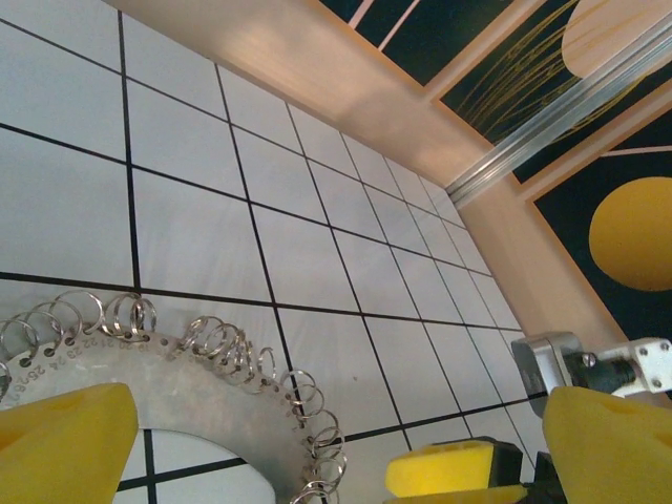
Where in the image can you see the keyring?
(180, 392)

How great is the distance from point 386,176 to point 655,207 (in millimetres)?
419

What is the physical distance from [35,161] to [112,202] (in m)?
0.046

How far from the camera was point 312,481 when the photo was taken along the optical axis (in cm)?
24.4

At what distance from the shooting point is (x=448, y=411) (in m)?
0.386

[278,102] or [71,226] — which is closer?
[71,226]

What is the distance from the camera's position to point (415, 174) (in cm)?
72.4

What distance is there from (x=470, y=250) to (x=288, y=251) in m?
0.440

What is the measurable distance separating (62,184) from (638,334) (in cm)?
74.4

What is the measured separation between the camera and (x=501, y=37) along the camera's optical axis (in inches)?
22.73

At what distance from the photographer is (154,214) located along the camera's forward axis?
0.278 m

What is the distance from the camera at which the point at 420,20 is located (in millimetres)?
517

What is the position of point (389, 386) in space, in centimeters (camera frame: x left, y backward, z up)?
(-4.6, -34.7, -11.1)

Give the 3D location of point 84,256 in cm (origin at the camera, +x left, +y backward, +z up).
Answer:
(13.7, -22.7, -0.1)

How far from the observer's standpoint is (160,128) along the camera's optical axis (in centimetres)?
32.9

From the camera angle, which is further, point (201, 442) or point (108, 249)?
point (108, 249)

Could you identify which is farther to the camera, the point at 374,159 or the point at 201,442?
the point at 374,159

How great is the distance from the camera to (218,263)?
0.961ft
